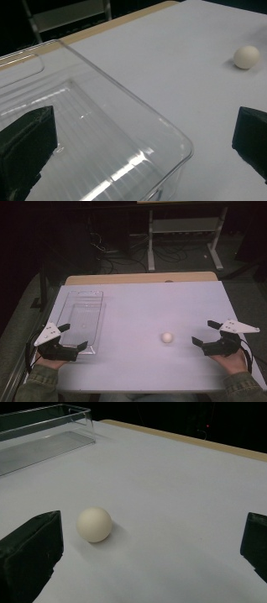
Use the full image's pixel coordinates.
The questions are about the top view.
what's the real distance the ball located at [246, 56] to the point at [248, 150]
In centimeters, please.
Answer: 29.7 centimeters
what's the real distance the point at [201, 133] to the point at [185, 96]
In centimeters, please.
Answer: 7.5 centimeters
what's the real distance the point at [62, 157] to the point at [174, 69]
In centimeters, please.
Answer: 25.2 centimeters
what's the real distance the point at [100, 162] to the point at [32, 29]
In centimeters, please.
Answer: 172.0 centimeters
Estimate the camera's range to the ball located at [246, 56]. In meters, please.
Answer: 0.318 meters
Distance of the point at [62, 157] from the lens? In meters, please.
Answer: 0.223 meters
